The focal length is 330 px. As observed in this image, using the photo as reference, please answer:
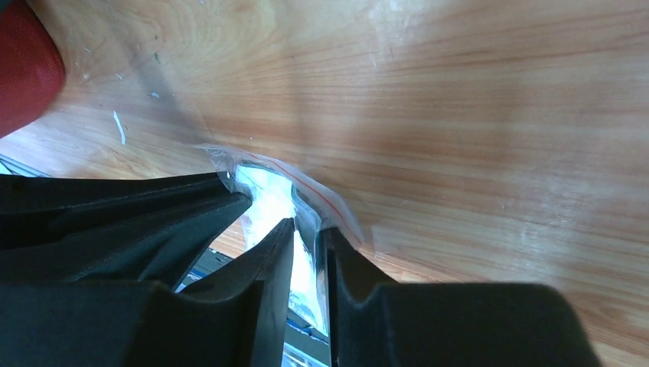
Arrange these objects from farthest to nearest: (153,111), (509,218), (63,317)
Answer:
(153,111)
(509,218)
(63,317)

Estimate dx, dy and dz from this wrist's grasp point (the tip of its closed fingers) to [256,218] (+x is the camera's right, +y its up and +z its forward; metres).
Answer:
(-0.029, 0.000, 0.026)

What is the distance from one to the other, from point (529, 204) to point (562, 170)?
0.01 meters

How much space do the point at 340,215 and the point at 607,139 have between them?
0.286ft

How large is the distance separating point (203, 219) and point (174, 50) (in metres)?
0.07

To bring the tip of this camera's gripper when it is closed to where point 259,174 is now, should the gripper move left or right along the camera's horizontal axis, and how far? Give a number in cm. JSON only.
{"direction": "left", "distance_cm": 2.2}

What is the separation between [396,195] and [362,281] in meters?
0.05

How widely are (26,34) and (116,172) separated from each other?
0.12 m

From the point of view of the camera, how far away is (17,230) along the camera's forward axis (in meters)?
0.12

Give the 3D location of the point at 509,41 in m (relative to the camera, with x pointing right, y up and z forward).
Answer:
(0.040, 0.030, 0.069)

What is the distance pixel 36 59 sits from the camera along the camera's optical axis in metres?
0.18

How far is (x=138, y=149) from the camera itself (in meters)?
0.21

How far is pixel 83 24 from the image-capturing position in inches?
6.08

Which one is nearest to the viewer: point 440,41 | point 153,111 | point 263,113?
point 440,41

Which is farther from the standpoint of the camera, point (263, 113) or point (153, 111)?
point (153, 111)

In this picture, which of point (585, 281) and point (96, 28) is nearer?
point (585, 281)

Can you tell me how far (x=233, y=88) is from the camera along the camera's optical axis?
0.413ft

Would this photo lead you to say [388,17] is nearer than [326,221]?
Yes

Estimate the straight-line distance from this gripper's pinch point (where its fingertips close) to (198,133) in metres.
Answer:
0.07

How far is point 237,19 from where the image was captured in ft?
0.34

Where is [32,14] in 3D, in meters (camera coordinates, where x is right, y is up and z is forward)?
(-0.153, 0.088, 0.173)

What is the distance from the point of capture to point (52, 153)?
352 mm

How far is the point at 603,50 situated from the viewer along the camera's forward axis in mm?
62

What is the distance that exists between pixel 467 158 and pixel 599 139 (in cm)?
2.9

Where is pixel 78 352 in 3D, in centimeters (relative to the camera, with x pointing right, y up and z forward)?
(-2.2, -1.5, 2.9)

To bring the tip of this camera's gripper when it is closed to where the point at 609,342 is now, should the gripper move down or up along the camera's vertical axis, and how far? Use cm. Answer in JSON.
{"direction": "down", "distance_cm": 3.3}

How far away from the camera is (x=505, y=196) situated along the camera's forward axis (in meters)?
0.09
